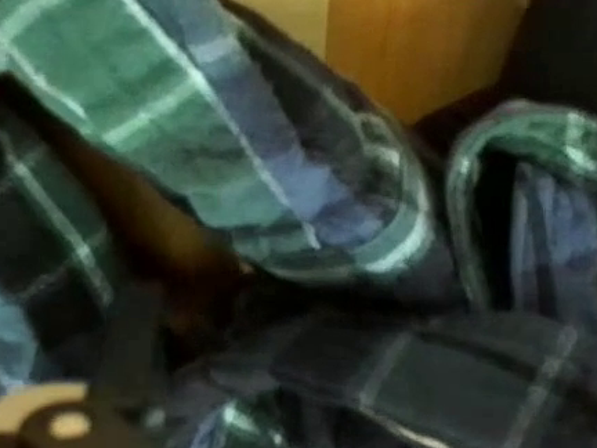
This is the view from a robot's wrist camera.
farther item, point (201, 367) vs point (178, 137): Point (201, 367).
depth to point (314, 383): 8 inches.
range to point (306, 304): 8 inches.
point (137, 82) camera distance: 7 inches.
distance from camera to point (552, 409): 7 inches.
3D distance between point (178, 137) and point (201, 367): 2 inches.
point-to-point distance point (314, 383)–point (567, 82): 4 inches.
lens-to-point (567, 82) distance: 9 inches.
